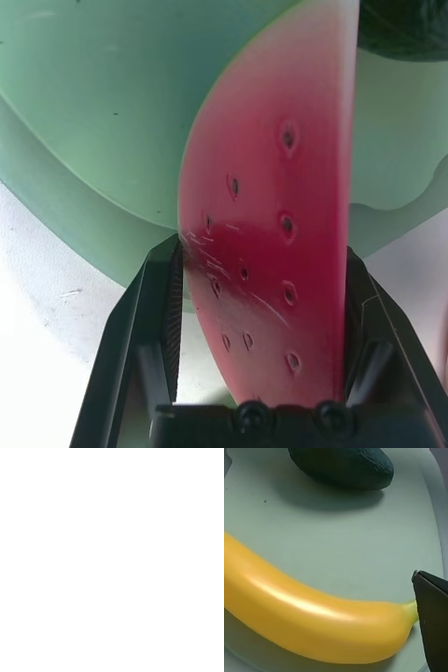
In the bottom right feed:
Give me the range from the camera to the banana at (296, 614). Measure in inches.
Approx. 6.9 inches
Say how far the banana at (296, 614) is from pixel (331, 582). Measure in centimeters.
Approx. 6.6 centimeters
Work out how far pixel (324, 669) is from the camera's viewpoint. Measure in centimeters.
Approx. 19.1 centimeters
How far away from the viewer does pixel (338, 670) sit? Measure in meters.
Approx. 0.193 meters
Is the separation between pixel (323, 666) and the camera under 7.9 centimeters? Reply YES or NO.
NO
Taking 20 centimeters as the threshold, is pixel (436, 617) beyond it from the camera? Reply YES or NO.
NO
